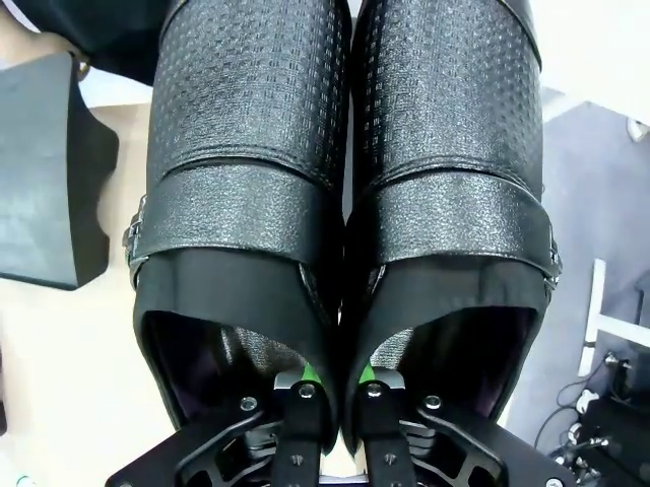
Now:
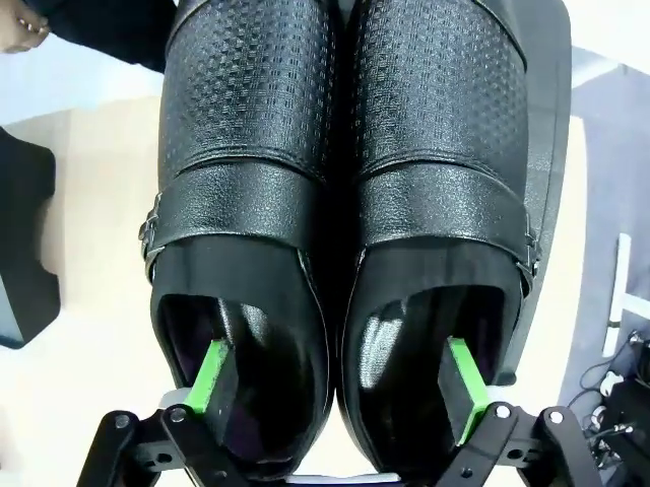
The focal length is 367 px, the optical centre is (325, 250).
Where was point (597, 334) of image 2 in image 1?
[573, 353]
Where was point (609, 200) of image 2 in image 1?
[586, 227]
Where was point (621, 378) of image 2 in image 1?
[596, 396]
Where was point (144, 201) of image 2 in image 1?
hidden
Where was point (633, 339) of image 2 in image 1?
[608, 359]
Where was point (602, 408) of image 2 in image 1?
[579, 425]
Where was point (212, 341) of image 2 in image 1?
hidden
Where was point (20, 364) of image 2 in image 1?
[55, 319]
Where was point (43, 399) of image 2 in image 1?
[72, 351]
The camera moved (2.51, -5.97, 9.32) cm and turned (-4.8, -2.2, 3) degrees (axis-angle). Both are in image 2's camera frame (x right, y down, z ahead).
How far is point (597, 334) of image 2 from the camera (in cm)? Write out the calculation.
In image 1: (573, 353)
Lens distortion: too large to triangulate
Depth by eye ≈ 114.7 cm
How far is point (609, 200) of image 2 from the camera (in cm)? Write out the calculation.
In image 1: (586, 227)
Lens distortion: too large to triangulate
Depth by eye ≈ 108.6 cm
